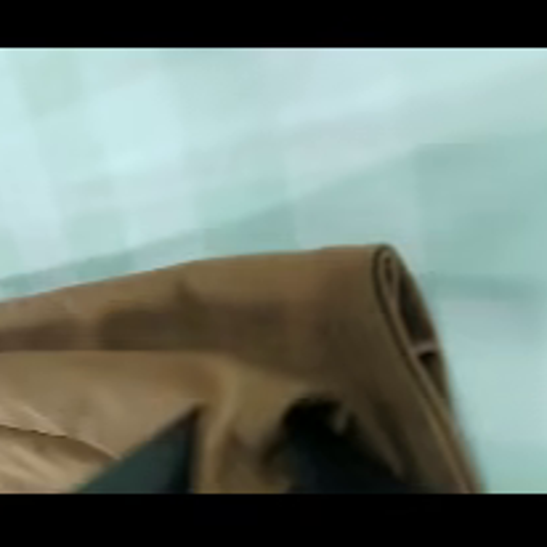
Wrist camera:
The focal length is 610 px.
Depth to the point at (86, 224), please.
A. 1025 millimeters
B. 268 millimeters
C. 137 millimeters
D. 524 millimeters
B
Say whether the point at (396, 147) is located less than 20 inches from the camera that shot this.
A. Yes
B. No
A
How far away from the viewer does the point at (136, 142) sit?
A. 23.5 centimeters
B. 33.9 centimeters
A
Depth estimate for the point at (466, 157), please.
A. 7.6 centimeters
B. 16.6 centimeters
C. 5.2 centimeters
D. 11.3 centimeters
B
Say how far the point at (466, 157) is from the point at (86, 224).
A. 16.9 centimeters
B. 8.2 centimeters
A
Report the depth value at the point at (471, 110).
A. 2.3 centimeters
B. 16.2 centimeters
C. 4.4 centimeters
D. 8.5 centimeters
B
